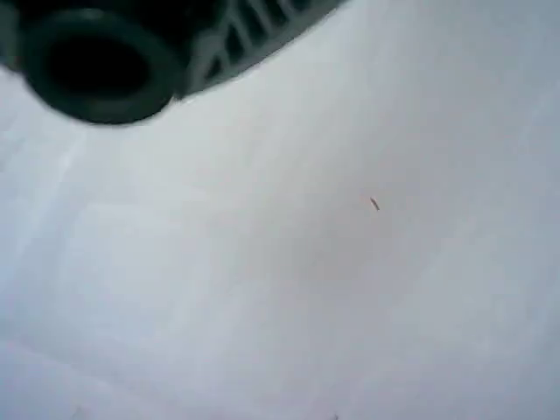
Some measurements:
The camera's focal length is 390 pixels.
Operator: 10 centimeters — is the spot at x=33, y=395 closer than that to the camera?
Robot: nope
